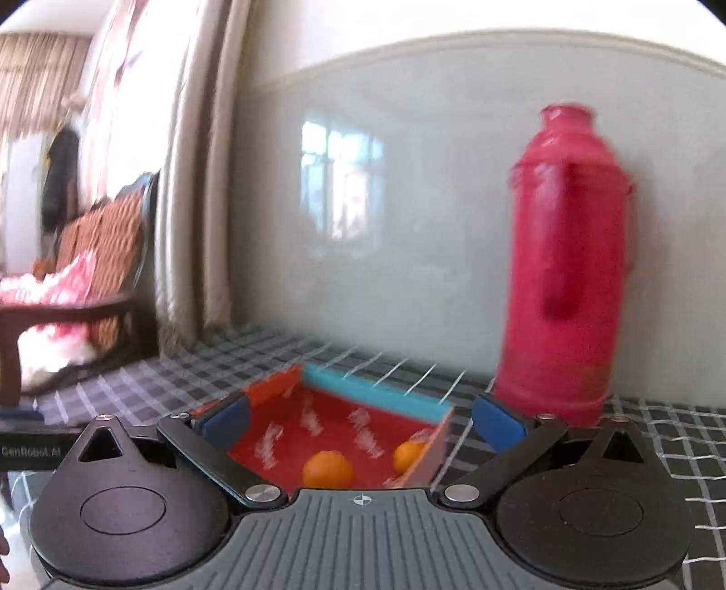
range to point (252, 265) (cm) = 71.2
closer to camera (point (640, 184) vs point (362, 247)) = point (640, 184)
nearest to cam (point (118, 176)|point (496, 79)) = point (496, 79)
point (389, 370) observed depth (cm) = 48.3
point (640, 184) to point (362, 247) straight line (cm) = 45.4
